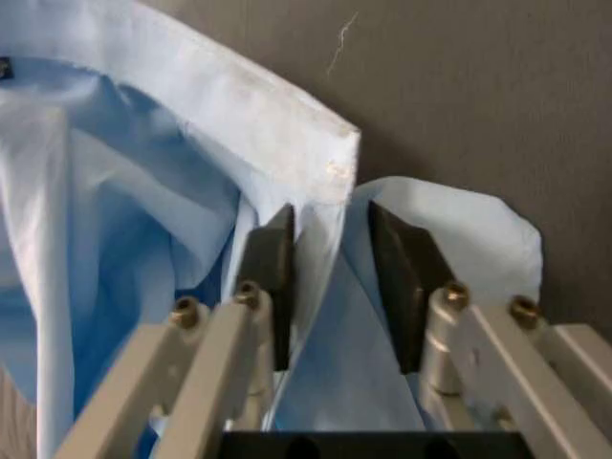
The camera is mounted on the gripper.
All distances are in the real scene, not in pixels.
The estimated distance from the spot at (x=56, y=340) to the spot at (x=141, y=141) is 3.3 inches.
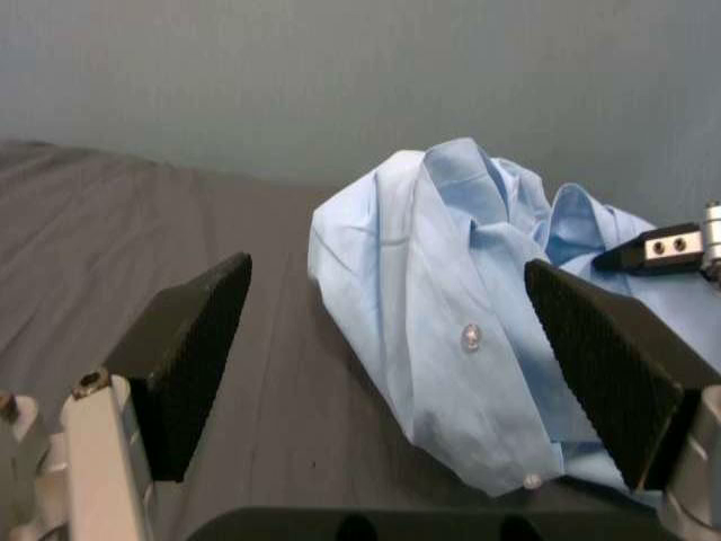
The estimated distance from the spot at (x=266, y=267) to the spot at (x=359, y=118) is 11.3 inches.
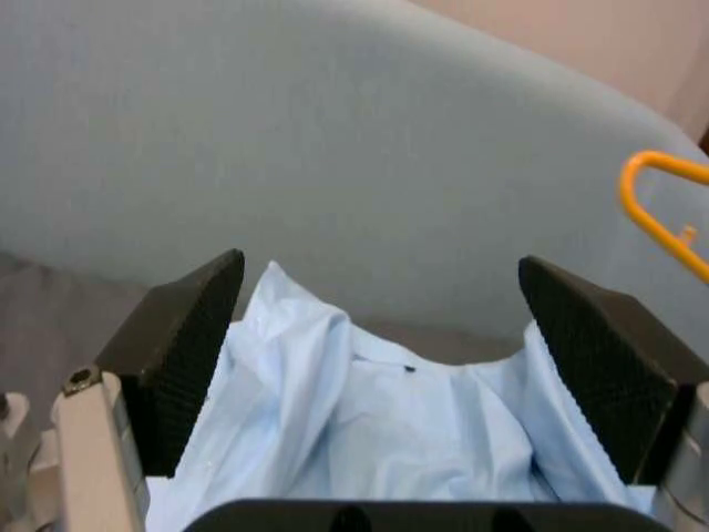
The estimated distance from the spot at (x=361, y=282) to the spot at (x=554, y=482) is 13.2 inches.
